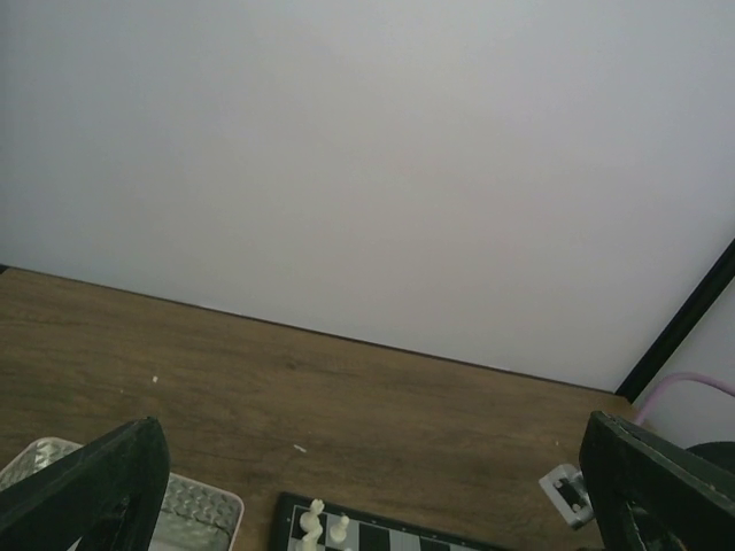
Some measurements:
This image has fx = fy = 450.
Of the spot at pixel (204,230) and the spot at pixel (103,359), the one farther from the camera is the spot at pixel (204,230).
Seen from the camera, of the spot at pixel (186,515) and the spot at pixel (124,269) the further one is the spot at pixel (124,269).
From the lens, the spot at pixel (428,315) is about 0.786 m away.
The distance between the lens and the spot at pixel (366,505) is 0.467 m.
